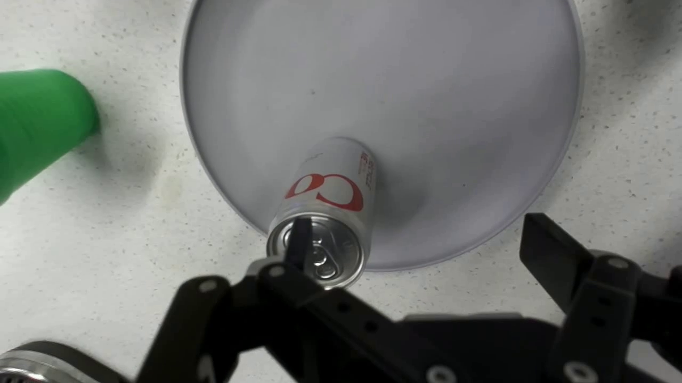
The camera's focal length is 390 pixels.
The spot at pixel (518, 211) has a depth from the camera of twenty-eight centimetres.
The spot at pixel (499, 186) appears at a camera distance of twenty-eight centimetres.
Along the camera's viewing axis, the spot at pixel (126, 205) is thirty-three centimetres out.
